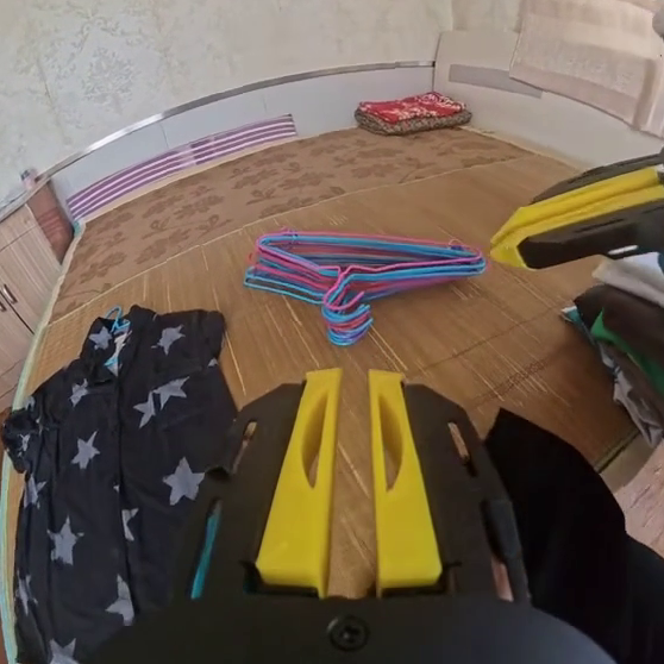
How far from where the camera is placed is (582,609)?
204 millimetres

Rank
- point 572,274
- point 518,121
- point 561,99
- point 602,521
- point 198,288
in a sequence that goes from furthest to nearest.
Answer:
1. point 518,121
2. point 561,99
3. point 198,288
4. point 572,274
5. point 602,521

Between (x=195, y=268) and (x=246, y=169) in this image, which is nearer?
(x=195, y=268)

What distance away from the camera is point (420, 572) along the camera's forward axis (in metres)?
0.054

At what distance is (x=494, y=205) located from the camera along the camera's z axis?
86.1 centimetres

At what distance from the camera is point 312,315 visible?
611 millimetres

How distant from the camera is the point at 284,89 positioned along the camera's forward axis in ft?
4.870

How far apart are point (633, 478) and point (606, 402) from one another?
4.91 inches

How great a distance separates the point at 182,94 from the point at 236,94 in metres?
0.261

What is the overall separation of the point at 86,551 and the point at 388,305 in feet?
2.093

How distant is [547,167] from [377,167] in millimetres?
678

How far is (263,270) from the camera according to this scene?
2.258 feet

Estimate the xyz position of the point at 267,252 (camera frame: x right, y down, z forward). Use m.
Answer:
(-0.131, -0.160, 0.666)

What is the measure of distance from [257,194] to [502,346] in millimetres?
975

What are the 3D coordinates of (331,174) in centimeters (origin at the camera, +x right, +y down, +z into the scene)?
(-1.0, -58.2, 117.7)

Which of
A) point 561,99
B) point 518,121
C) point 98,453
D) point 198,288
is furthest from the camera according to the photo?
point 518,121

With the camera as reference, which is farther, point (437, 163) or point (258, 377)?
point (437, 163)

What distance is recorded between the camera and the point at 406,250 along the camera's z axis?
1.989ft

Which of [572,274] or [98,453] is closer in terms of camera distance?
[98,453]

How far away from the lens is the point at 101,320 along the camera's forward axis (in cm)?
69.3

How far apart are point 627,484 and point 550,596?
0.636 ft

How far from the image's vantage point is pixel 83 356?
0.645 m

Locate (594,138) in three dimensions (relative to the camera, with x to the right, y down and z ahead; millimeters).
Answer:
(1064, -851, 1013)
